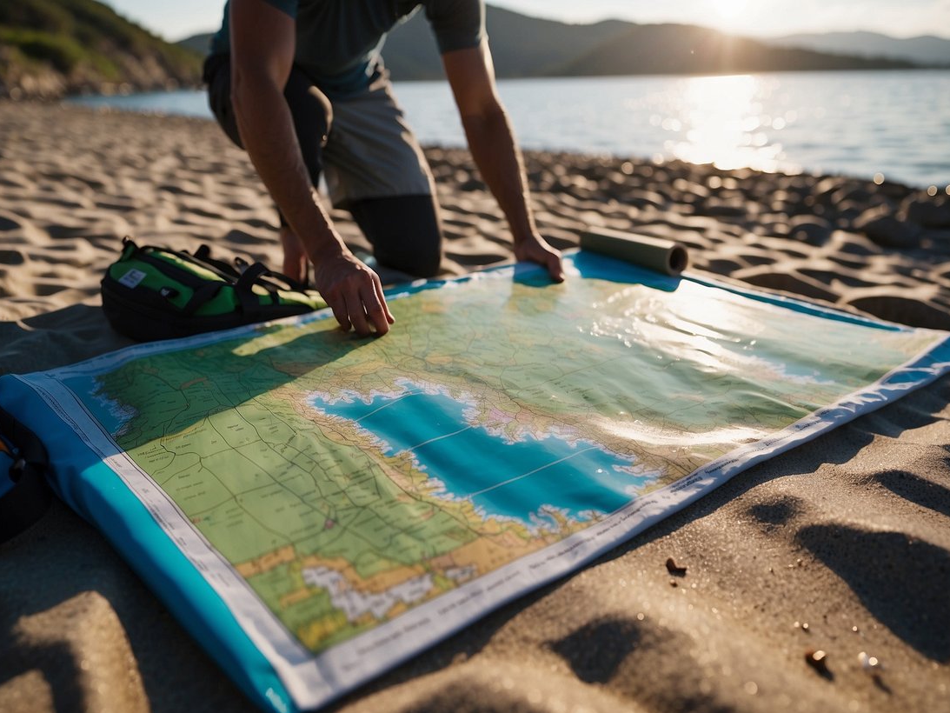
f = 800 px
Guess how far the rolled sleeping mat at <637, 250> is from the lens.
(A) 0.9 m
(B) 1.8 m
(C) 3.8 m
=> B
